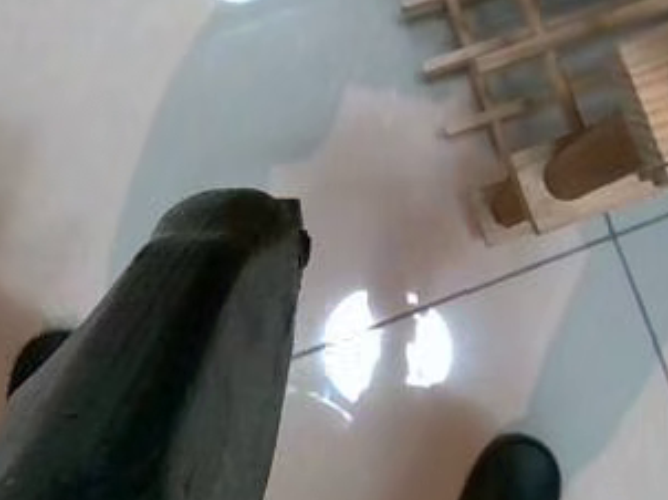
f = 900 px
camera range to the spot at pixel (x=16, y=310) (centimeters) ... 70.8
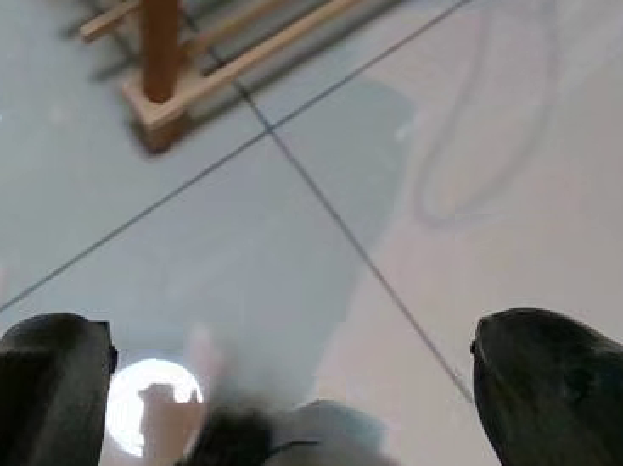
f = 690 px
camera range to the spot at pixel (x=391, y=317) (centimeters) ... 57.2
